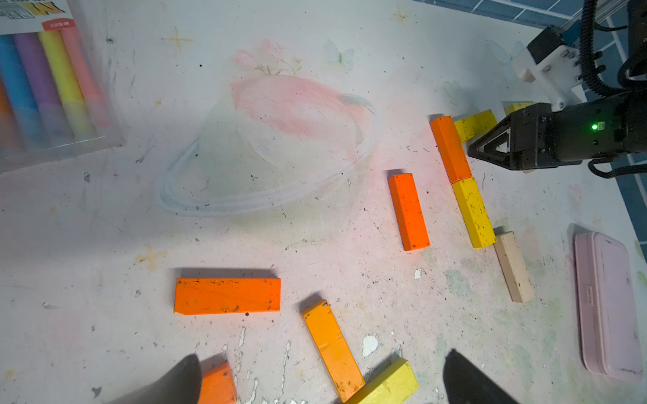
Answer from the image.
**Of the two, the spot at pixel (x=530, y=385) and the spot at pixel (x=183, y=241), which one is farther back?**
the spot at pixel (x=530, y=385)

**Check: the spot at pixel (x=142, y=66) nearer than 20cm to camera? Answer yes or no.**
no

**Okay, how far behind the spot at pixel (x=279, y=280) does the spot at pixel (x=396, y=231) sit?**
7.0cm

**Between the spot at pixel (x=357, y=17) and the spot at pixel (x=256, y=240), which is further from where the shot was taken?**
the spot at pixel (x=357, y=17)

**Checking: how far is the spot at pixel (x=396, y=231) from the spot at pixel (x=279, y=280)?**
15.3cm

